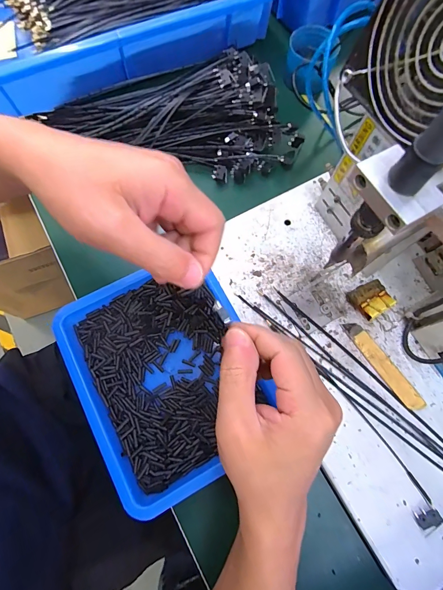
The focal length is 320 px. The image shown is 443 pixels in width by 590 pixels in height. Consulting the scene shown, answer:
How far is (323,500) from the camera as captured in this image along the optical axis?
0.30 metres

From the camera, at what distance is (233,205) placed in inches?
16.50

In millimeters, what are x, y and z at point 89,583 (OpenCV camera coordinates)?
(-160, 350, 391)

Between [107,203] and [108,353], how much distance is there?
0.646 feet

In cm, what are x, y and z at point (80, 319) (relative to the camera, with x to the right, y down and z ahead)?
(-15.1, 2.6, 34.5)

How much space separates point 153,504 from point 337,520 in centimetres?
17.1

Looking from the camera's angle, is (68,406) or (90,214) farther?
(68,406)

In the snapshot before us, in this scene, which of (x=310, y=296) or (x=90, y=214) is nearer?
(x=90, y=214)

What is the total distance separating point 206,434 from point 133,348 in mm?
114

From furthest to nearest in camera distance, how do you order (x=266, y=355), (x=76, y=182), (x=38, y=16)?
(x=38, y=16), (x=266, y=355), (x=76, y=182)

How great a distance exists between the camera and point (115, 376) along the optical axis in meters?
0.33

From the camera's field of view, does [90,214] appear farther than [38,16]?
No

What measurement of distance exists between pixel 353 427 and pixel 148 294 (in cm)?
24.6

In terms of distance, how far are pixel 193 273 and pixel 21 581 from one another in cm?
29.8

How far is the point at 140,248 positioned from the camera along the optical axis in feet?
0.62

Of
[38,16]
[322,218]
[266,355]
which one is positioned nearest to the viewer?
[266,355]

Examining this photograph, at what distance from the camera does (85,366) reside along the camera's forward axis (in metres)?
0.33

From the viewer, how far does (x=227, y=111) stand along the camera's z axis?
38.5cm

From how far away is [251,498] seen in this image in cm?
20.9

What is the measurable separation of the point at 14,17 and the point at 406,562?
0.78 metres

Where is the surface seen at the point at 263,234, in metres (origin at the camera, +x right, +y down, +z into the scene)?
(0.048, -0.070, 0.373)

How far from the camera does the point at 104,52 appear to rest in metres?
0.39

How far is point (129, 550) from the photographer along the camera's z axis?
398 millimetres
